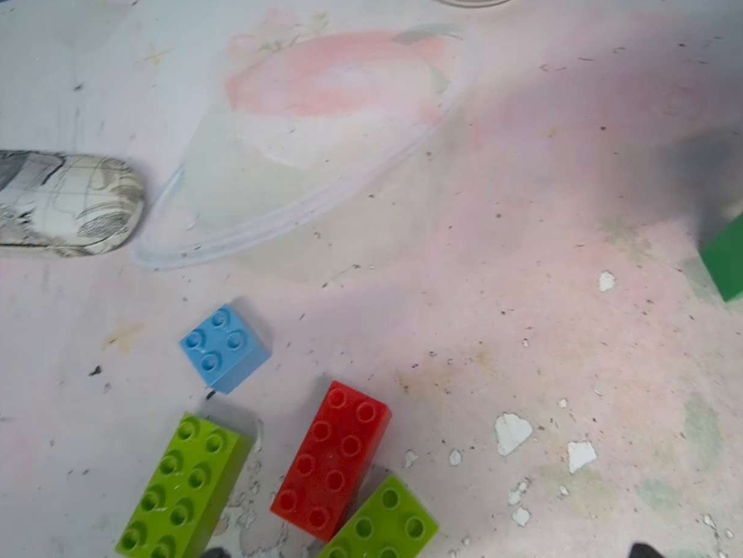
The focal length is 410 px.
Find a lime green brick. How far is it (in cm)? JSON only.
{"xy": [166, 534], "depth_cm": 18.8}
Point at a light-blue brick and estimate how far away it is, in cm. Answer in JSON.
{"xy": [223, 347], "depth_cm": 21.6}
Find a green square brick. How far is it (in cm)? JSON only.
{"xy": [373, 549], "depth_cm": 17.9}
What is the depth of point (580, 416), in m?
0.211
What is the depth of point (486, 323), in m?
0.230
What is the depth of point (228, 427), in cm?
22.0
